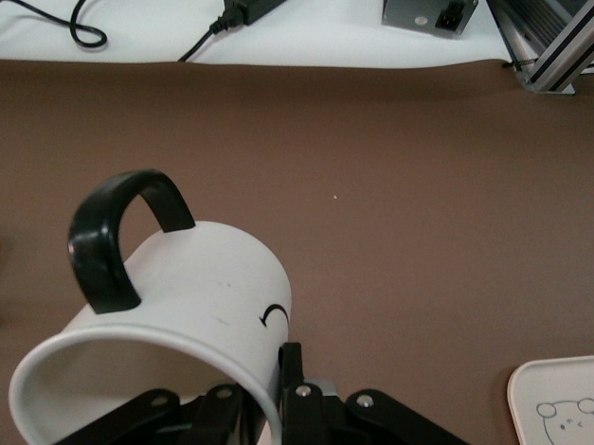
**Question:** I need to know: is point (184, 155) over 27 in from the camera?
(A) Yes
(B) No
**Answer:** B

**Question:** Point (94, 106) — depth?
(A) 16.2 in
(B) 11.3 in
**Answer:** A

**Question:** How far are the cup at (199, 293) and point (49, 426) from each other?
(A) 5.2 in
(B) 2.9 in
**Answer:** B

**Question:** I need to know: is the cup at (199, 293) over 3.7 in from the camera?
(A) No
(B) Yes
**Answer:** B

